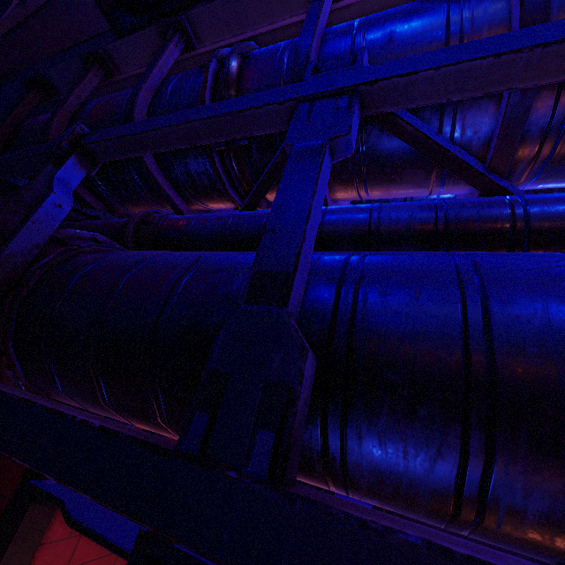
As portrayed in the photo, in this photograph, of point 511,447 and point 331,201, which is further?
point 331,201

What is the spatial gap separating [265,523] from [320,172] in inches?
51.4

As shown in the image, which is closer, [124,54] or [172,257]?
[172,257]

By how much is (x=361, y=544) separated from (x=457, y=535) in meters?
7.99

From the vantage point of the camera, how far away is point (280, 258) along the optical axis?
1131 mm

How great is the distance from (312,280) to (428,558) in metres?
1.02

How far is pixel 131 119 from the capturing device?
3.04 meters

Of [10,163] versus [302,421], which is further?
[10,163]

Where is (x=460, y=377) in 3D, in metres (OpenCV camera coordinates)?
(0.63, 0.34, 1.00)

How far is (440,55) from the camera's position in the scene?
1.53m

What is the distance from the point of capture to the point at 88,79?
13.3ft

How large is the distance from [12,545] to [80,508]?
145cm

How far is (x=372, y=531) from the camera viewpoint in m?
0.66

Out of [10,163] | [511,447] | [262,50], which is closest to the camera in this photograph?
[511,447]

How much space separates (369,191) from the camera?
301cm

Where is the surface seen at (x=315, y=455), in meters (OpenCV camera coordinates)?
(0.15, 0.76, 1.24)

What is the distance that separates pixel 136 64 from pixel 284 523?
5.55 metres

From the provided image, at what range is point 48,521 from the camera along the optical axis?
473 centimetres

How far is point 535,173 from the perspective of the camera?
7.96ft

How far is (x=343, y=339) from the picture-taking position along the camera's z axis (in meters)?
1.19

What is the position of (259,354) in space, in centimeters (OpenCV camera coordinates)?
(-8, 26, 100)

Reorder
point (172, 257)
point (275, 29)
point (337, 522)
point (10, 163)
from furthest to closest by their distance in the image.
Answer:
point (275, 29)
point (10, 163)
point (172, 257)
point (337, 522)

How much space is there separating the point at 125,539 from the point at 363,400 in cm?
434
